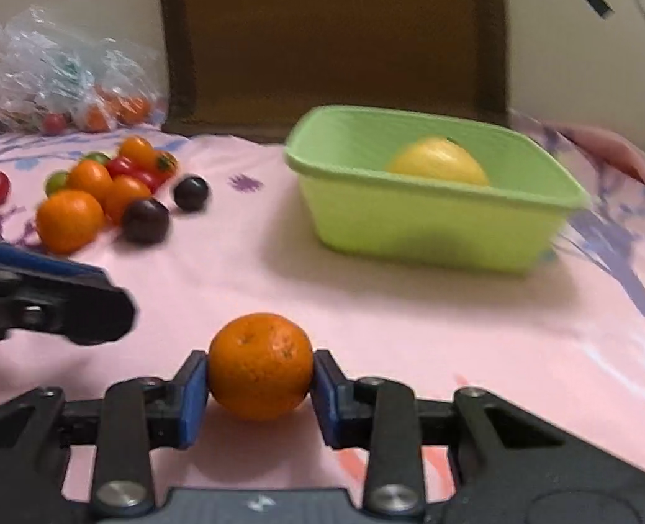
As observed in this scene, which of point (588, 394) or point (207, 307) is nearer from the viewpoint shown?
point (588, 394)

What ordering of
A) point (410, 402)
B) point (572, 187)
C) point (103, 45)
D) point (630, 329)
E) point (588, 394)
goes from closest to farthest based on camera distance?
point (410, 402) < point (588, 394) < point (630, 329) < point (572, 187) < point (103, 45)

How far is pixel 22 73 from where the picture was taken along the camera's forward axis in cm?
43.0

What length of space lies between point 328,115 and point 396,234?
0.150m

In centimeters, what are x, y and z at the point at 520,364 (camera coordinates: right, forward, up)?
(8.6, 18.3, -4.3)

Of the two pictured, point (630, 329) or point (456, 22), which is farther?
point (456, 22)

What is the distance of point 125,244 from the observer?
0.244m

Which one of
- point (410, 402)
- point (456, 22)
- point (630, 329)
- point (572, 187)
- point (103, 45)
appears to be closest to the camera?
point (410, 402)

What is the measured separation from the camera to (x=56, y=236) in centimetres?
22.4

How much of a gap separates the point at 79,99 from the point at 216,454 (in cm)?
46.3

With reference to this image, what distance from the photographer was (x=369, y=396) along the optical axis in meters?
0.101

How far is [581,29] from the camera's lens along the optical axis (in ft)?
1.274

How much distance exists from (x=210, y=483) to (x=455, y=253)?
165 millimetres

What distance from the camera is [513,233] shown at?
0.729ft

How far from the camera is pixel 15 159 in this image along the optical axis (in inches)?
14.56

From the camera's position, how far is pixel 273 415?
0.407 feet

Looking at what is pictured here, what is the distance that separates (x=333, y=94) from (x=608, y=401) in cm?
39.3

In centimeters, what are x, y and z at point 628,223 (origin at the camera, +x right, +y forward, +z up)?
(27.1, 34.2, 3.1)

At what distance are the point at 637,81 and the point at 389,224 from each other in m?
0.404

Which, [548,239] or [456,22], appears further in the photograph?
[456,22]

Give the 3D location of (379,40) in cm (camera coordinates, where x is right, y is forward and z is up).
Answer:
(6.3, 42.6, 22.0)

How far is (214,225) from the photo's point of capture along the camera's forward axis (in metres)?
0.274
